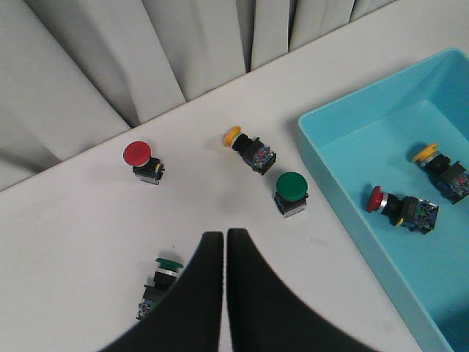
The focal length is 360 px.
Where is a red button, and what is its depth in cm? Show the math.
Location: (137, 153)
Edges: (124, 153), (150, 153)
Span in the image = 150 - 124 = 26 px
Real span ≈ 3.7 cm
Depth = focal length × real span / span in the image = 360 × 3.7 / 26 = 51.2 cm
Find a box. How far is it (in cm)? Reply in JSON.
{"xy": [362, 139], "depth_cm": 53.3}
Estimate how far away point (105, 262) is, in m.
0.507
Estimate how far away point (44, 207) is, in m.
0.559
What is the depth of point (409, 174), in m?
0.500
